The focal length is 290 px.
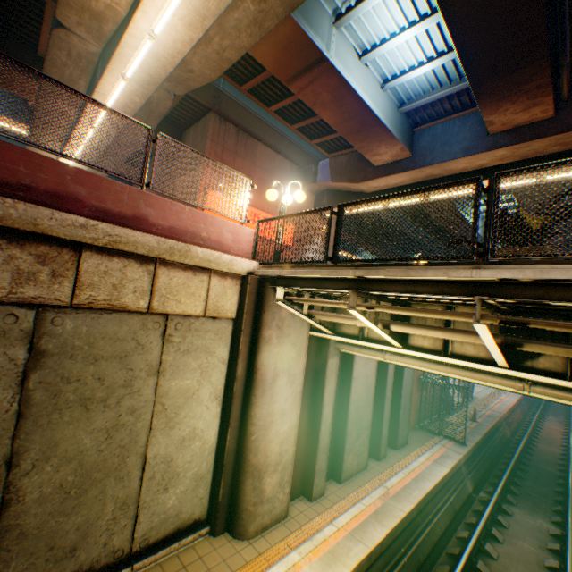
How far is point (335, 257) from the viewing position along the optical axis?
5492mm

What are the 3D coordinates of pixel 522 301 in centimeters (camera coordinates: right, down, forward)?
(296, 20, 358)

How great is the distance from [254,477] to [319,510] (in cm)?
255

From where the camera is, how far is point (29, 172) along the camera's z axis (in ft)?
14.3

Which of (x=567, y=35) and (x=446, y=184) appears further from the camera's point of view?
(x=567, y=35)

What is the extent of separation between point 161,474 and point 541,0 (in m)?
14.5

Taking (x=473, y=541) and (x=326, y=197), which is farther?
(x=326, y=197)

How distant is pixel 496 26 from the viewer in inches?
319

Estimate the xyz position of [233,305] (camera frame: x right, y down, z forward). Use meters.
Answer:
(-1.25, 0.46, 6.84)

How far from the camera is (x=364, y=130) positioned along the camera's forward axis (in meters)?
13.4

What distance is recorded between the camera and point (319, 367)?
27.6 ft

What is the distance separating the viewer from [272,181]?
1834 cm

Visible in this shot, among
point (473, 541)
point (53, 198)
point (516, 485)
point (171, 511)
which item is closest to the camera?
point (53, 198)

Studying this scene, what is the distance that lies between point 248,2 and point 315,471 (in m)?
12.8

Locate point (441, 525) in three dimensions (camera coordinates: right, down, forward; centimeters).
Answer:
(509, 783, 933)

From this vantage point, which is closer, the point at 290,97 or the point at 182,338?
the point at 182,338

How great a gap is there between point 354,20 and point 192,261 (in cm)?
1063

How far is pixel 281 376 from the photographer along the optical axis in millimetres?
6961

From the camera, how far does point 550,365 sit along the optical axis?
4660 millimetres

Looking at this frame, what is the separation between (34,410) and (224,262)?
4041mm

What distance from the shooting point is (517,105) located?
426 inches

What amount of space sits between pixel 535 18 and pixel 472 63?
1.72 meters

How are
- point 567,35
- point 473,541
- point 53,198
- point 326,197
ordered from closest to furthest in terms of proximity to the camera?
point 53,198 < point 473,541 < point 567,35 < point 326,197
